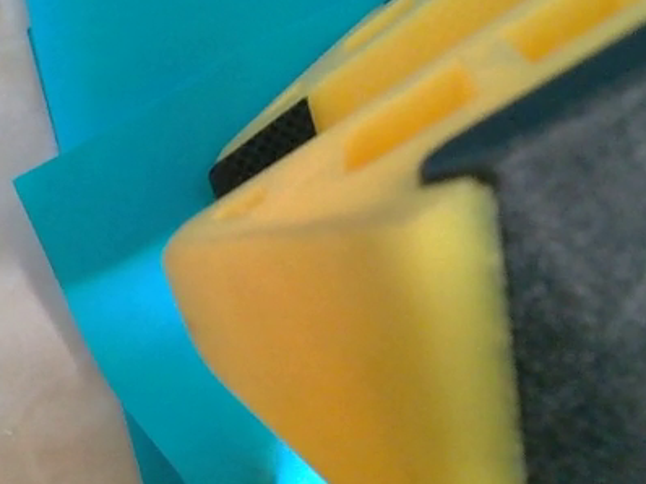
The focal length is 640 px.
How far is the paper at (171,73) from where the picture was taken?
[1] 8.3 centimetres
[2] 15.5 centimetres
Answer: [1] 8.3 centimetres
Guess how far the point at (55,174) is from the lens.
[1] 2.0 centimetres
[2] 3.8 centimetres
[3] 1.0 centimetres
[4] 7.5 centimetres
Answer: [4] 7.5 centimetres
the depth at the point at (150,423)?
[1] 8.4 centimetres
[2] 1.1 centimetres
[3] 4.3 centimetres
[4] 2.2 centimetres
Answer: [1] 8.4 centimetres
Say the depth of the point at (408,366).
[1] 3.5 centimetres
[2] 7.1 centimetres
Answer: [1] 3.5 centimetres
Find the distance between the point at (343,7) and the camera.
[1] 9.4 centimetres
[2] 2.1 centimetres
[3] 3.4 centimetres
[4] 5.7 centimetres
Answer: [1] 9.4 centimetres
Tell me the distance from the viewpoint to the point at (55,202).
[1] 7.6 centimetres
[2] 10.9 centimetres
Answer: [1] 7.6 centimetres
